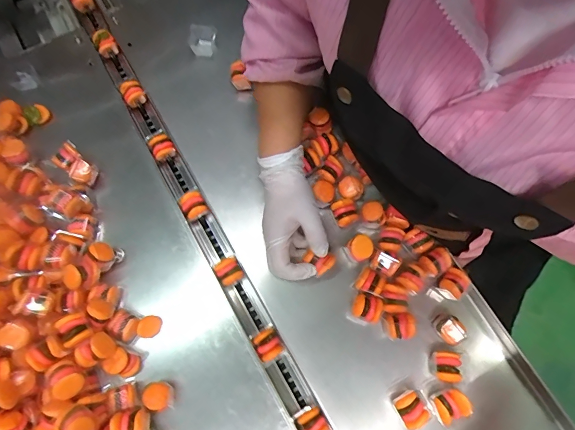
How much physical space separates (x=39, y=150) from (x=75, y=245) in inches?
8.23

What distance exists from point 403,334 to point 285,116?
0.934 ft

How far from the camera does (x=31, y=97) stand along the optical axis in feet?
2.24

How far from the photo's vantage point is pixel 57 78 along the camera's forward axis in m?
0.72

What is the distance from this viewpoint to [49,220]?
45.9cm

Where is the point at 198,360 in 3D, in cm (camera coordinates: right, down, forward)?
(-10.7, 17.5, 44.7)

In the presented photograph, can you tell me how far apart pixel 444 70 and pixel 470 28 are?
0.05m

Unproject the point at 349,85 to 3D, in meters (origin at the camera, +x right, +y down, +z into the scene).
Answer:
(0.050, -0.105, 0.301)

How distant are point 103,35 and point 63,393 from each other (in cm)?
50.1

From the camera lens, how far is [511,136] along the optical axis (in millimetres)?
236

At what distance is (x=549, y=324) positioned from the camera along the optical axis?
4.186 ft

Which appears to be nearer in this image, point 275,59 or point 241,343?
point 275,59

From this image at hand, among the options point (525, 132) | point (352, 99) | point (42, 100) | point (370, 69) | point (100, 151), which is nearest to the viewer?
point (525, 132)

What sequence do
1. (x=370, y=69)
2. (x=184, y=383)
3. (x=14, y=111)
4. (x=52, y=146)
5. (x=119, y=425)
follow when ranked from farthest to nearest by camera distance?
1. (x=52, y=146)
2. (x=14, y=111)
3. (x=184, y=383)
4. (x=119, y=425)
5. (x=370, y=69)

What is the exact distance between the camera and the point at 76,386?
389mm

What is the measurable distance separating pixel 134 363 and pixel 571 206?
438mm

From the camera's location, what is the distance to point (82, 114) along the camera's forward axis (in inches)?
31.99

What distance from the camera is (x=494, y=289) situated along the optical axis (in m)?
0.55

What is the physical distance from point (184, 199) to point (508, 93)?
385mm

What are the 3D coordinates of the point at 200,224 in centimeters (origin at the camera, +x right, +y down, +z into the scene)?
(-12.0, 1.3, 51.5)

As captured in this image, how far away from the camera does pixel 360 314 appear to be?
1.440ft

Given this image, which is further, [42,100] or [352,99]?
[42,100]

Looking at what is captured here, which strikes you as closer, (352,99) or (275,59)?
(352,99)
